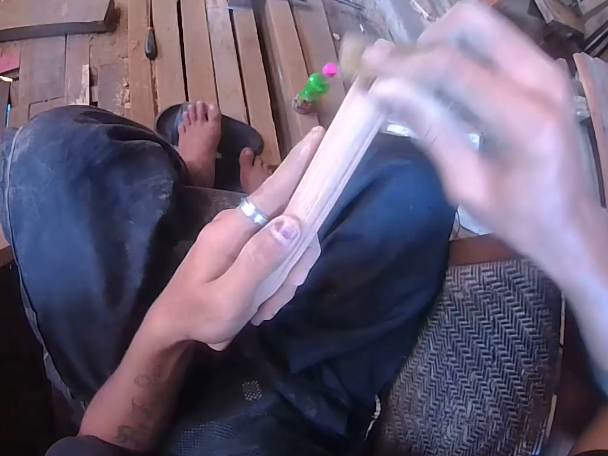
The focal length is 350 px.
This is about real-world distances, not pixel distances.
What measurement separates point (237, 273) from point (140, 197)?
0.127 meters

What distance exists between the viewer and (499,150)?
0.132 m

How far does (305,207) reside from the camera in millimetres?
203

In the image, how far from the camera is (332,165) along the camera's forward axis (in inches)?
7.54

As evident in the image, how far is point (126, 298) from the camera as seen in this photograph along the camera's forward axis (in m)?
0.271

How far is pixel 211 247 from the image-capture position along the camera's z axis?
207 millimetres

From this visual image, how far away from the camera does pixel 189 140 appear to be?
0.702m

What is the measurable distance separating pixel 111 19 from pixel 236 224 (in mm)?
1150

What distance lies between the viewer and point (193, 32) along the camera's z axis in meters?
0.872

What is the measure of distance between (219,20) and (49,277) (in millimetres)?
941

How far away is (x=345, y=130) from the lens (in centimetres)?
18.4

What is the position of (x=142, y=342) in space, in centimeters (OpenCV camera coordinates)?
(-11.9, 9.1, 24.0)

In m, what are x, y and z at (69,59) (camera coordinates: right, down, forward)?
(-0.749, -0.551, 0.867)

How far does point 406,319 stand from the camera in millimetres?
349

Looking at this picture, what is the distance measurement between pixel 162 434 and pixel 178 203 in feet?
0.799

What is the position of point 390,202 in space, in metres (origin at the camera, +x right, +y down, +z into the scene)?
(0.085, -0.023, 0.335)
